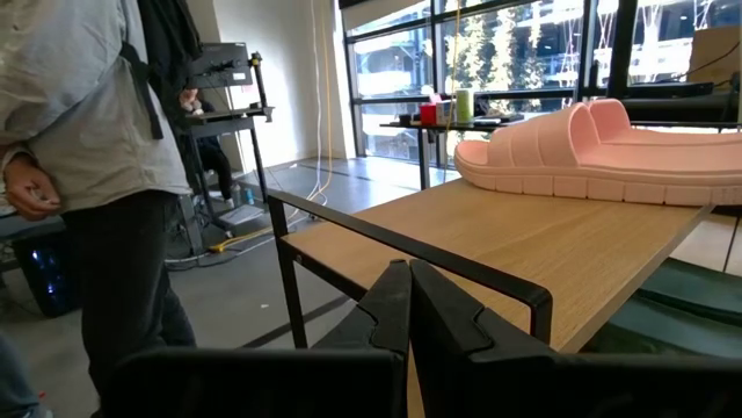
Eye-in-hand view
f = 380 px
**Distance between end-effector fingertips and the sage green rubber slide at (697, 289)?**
about 40.8 centimetres

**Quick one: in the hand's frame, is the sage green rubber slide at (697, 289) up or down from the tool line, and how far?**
down 14.2 centimetres

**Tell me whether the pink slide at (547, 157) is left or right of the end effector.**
right

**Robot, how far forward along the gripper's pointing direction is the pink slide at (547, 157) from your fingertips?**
about 18.5 centimetres

